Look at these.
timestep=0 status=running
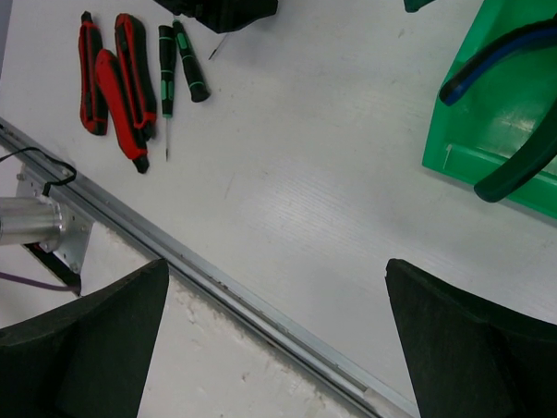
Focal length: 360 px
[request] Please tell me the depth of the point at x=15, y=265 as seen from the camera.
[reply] 0.596 metres
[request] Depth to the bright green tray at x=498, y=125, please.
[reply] 0.250 metres
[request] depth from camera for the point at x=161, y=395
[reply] 0.431 metres
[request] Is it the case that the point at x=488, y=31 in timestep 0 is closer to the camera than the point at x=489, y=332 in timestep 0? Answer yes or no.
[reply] no
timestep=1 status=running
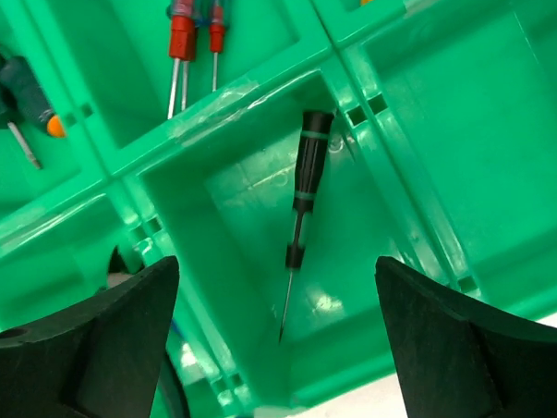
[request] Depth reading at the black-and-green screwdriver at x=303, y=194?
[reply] 0.219 metres
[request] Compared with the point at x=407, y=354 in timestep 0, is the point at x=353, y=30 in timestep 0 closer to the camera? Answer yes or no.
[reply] no
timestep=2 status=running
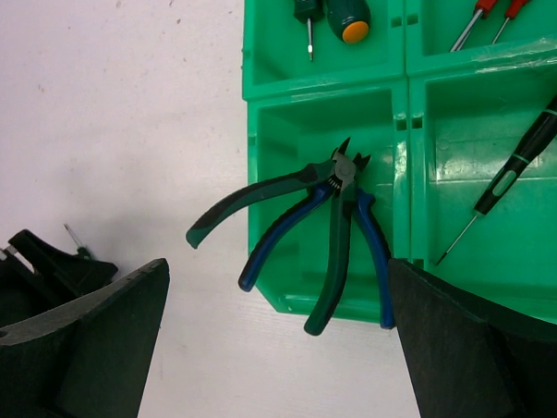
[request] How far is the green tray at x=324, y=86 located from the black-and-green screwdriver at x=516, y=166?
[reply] 0.149 metres
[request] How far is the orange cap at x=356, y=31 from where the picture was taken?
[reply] 0.292 metres
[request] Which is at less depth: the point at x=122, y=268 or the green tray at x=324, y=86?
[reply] the green tray at x=324, y=86
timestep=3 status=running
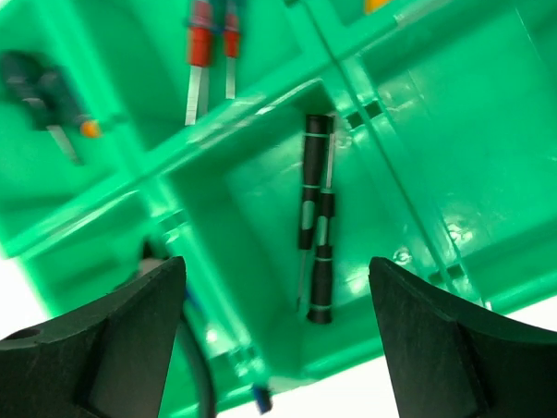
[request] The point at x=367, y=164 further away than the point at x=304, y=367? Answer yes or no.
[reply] no
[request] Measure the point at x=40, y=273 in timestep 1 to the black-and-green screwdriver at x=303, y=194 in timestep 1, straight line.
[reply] 0.182 metres
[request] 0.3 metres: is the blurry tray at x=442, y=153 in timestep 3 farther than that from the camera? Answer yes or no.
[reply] no
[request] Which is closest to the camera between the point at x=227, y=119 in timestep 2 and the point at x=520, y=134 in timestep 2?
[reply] the point at x=520, y=134 in timestep 2
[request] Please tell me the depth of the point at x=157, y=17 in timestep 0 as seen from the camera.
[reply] 0.415 metres
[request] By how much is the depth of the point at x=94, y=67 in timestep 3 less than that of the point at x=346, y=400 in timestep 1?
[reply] 0.054 metres
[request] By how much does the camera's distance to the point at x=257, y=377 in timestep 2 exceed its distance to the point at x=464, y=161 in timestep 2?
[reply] 0.084 metres
